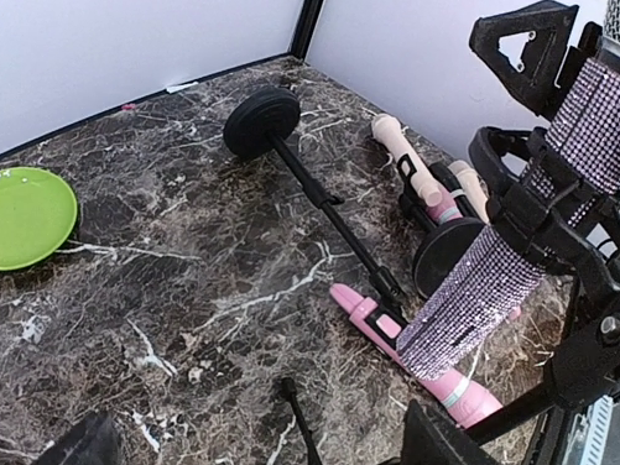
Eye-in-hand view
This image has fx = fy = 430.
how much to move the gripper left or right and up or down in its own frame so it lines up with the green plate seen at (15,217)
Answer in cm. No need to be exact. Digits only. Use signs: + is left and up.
+27, -9
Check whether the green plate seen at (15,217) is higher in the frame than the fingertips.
yes
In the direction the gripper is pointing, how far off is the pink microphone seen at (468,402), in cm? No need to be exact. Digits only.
18
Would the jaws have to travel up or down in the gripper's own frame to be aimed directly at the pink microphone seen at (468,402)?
down
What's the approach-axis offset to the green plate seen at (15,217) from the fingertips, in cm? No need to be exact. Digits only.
32
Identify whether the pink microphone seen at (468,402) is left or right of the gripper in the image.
right
